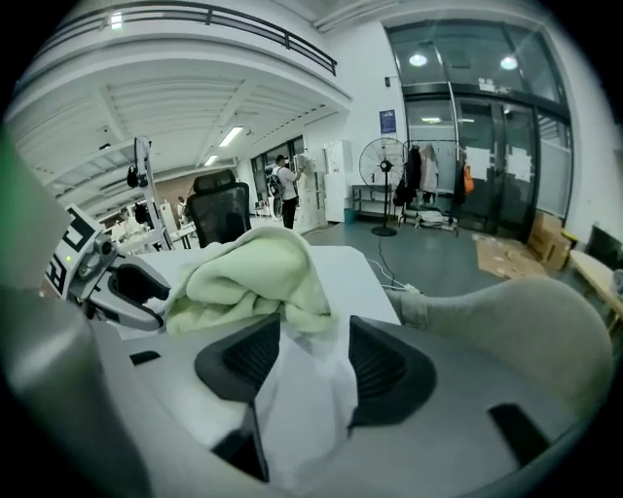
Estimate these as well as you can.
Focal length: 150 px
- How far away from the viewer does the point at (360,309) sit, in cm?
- About 15.9 cm
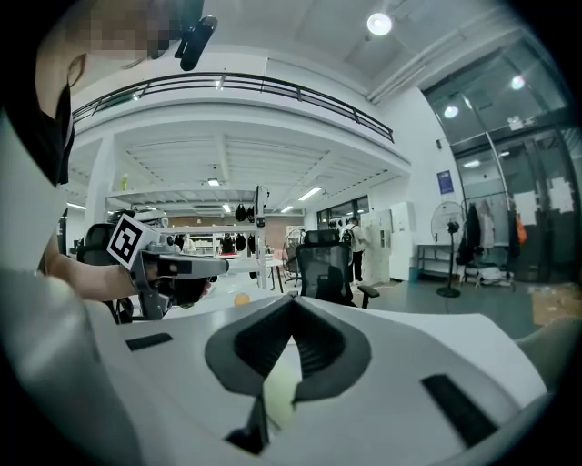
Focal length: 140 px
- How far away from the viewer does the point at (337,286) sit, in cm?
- About 116.8 cm
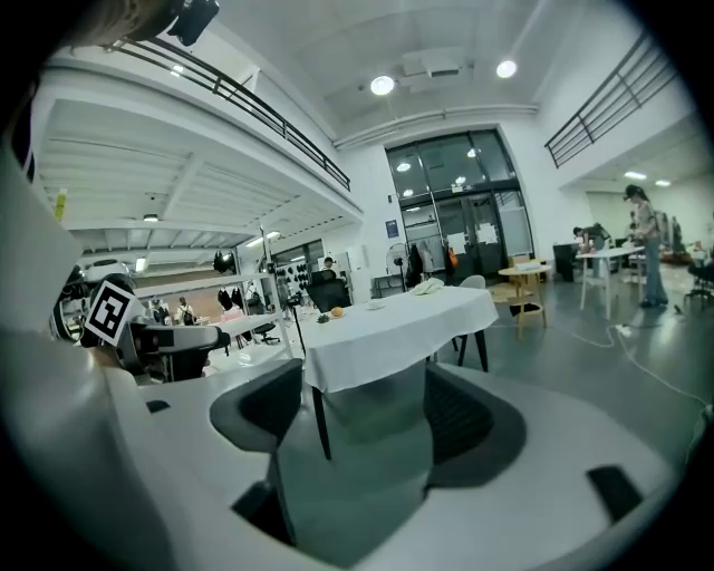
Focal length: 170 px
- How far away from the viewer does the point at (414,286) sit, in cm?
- About 413.9 cm
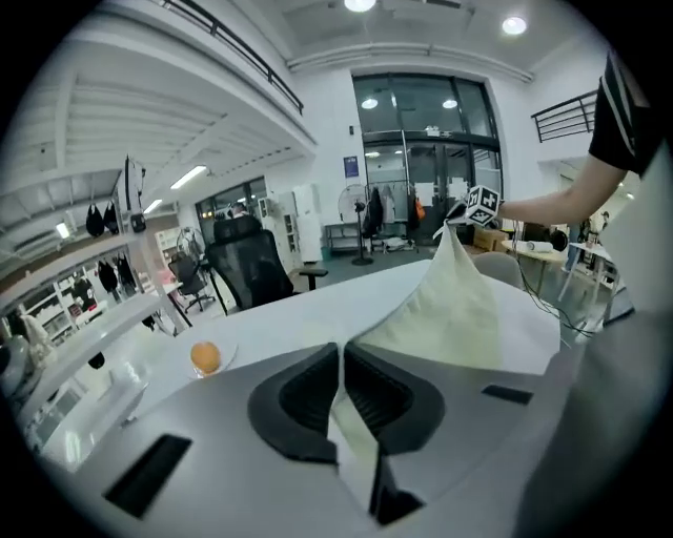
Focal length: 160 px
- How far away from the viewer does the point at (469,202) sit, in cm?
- About 37.5 cm
